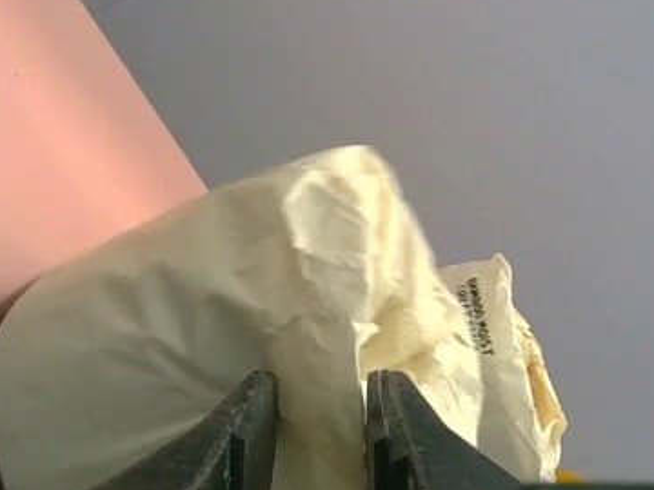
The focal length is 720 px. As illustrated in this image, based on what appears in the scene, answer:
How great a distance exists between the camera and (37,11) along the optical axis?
0.332 metres

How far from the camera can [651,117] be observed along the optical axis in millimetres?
554

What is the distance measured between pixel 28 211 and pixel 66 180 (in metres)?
0.033

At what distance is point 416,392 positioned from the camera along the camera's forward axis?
4.84 inches

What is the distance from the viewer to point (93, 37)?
0.368 m

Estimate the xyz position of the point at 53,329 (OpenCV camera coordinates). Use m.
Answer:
(-0.064, 0.020, 0.170)

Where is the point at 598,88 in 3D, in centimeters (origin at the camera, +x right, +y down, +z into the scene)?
(20.9, -12.1, 54.9)

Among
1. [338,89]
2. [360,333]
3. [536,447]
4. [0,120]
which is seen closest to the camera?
[360,333]

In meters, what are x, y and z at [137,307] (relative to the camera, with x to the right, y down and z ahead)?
(-0.042, 0.014, 0.162)

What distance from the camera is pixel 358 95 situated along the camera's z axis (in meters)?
0.565

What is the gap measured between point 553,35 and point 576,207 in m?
0.141

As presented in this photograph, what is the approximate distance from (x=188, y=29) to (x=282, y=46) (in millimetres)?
70

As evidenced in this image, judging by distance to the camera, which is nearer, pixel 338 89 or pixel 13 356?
pixel 13 356

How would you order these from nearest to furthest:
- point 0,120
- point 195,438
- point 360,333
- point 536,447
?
point 195,438
point 360,333
point 536,447
point 0,120

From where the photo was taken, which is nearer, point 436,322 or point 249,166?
point 436,322

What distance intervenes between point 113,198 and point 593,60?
15.34 inches

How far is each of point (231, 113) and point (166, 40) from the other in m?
0.070

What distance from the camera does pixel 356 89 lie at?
563 mm

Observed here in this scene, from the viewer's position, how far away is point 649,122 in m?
0.556

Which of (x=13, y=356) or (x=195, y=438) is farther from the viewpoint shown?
(x=13, y=356)

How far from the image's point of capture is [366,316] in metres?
0.148

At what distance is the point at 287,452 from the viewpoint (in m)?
0.147

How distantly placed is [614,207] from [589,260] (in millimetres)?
50
